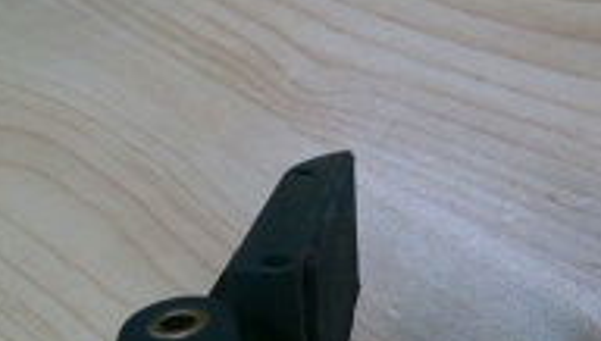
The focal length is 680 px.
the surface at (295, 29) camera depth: 6.6 inches
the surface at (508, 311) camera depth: 4.5 inches
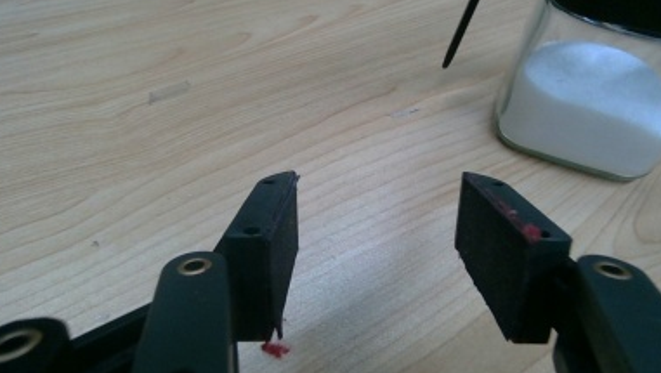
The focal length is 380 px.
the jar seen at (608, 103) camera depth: 5.7 inches
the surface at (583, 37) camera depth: 5.2 inches
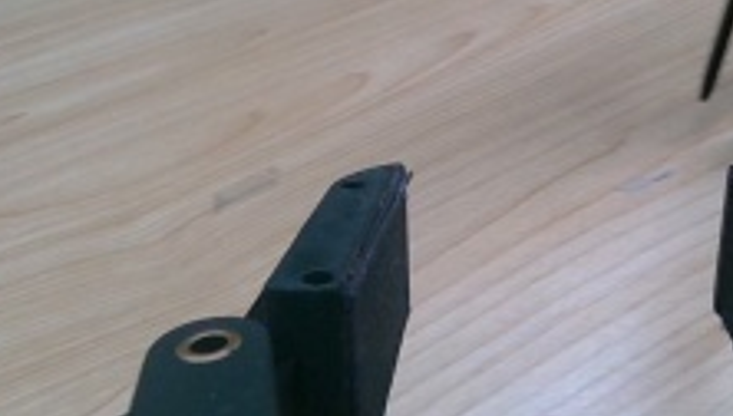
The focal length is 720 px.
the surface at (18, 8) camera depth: 14.8 inches
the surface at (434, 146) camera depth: 9.4 inches
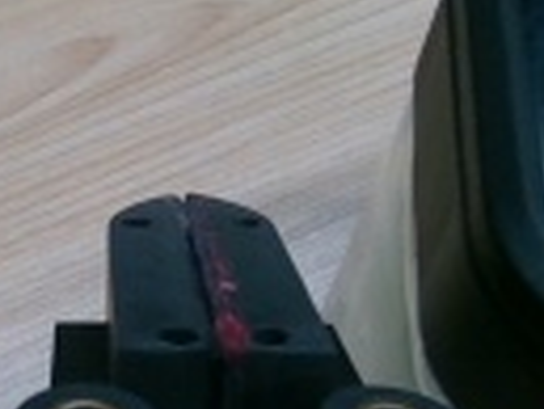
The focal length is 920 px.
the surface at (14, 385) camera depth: 6.2 inches
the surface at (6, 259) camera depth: 6.9 inches
